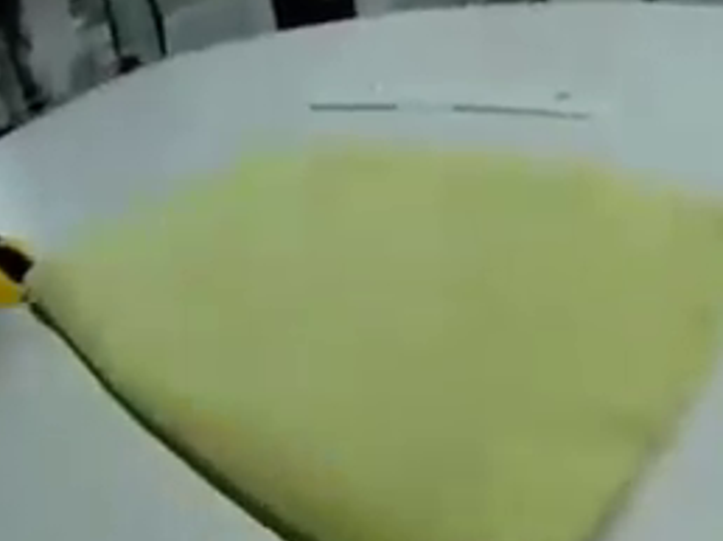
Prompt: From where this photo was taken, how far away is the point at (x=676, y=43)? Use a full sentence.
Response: The range from the camera to the point at (x=676, y=43) is 50.4 cm.

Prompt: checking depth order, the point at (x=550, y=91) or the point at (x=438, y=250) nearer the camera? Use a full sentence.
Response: Depth-wise, of the point at (x=550, y=91) and the point at (x=438, y=250), the nearer is the point at (x=438, y=250).

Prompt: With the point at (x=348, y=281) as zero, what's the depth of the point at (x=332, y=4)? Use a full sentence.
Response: The camera's distance to the point at (x=332, y=4) is greater than its distance to the point at (x=348, y=281) by 237.3 cm.

